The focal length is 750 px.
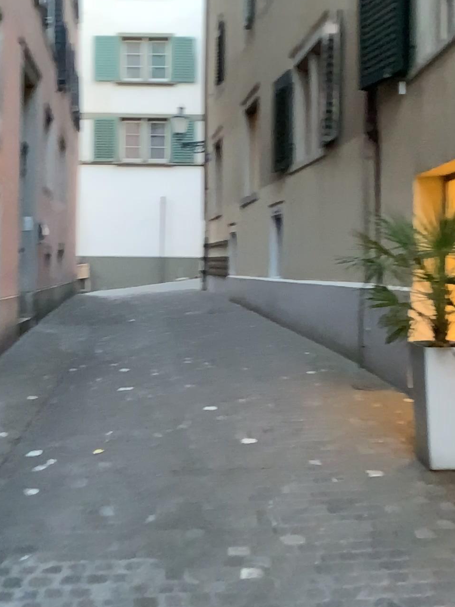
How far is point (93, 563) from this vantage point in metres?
3.20

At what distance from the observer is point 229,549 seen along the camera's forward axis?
334cm

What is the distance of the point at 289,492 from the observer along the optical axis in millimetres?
4018

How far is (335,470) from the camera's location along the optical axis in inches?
171

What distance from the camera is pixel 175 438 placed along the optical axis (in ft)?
16.1

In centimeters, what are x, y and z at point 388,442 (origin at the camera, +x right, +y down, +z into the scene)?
(102, 88, 486)

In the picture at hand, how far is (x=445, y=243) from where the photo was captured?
4200 mm

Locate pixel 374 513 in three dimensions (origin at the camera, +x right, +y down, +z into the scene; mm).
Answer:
(713, 1014, 3733)

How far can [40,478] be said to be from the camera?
419cm

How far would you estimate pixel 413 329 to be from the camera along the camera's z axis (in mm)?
4422

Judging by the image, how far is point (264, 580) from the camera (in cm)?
304
